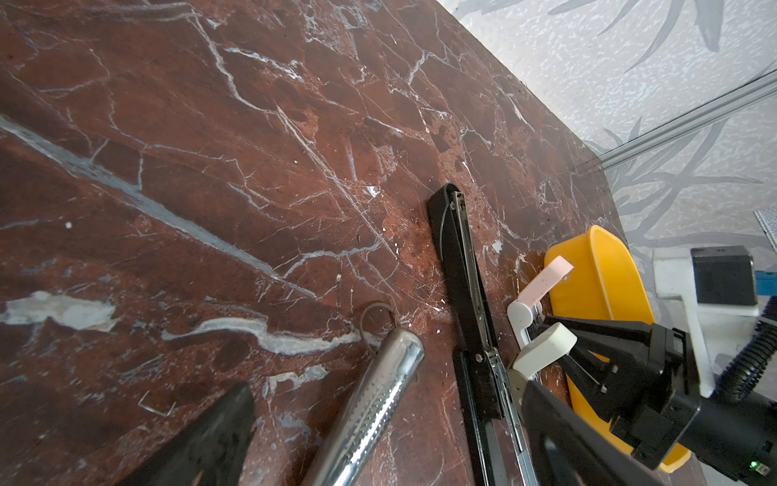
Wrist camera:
**Find the offset of the shiny metal bar located at column 365, row 416 from the fingertip point, expressed in the gripper frame.**
left by 1.0 cm, then down by 5.5 cm, then forward by 3.0 cm

